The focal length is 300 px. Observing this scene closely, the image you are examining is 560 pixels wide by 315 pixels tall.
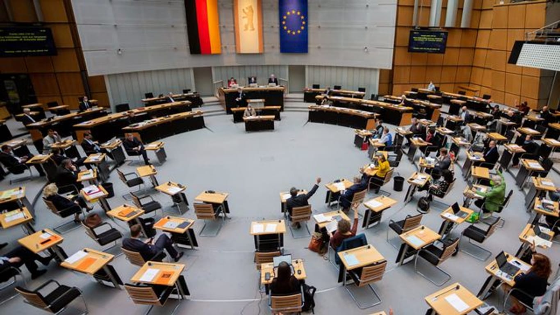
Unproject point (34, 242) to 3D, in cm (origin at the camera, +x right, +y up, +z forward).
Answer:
(-490, -170, 593)

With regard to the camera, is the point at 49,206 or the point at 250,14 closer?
the point at 49,206

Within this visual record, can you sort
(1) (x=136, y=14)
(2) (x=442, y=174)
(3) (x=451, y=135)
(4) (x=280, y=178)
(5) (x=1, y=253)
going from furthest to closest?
(1) (x=136, y=14), (3) (x=451, y=135), (4) (x=280, y=178), (2) (x=442, y=174), (5) (x=1, y=253)

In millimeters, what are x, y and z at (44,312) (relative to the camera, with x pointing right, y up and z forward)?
(-4170, -2752, 5277)

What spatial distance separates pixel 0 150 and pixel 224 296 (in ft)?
33.1

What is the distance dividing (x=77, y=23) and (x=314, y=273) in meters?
16.9

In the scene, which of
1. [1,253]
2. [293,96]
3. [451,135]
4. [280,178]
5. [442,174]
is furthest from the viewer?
[293,96]

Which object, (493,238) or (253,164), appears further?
(253,164)

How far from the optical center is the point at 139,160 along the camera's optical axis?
12.0m

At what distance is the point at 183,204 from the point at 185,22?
49.6 feet

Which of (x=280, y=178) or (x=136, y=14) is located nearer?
(x=280, y=178)

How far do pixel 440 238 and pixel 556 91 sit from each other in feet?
49.3

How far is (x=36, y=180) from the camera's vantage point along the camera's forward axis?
1003 cm

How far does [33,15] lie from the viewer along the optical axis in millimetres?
15891

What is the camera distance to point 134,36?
57.0ft

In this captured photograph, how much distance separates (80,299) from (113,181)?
17.8ft

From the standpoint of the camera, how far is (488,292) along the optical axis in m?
5.28

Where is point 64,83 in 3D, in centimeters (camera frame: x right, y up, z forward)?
(-1262, 433, 1742)

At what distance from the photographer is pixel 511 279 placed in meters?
4.89

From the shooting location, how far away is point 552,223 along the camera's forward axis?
6770 mm

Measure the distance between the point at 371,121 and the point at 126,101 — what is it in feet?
48.1

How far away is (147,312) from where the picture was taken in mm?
5266

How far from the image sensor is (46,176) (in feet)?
33.4
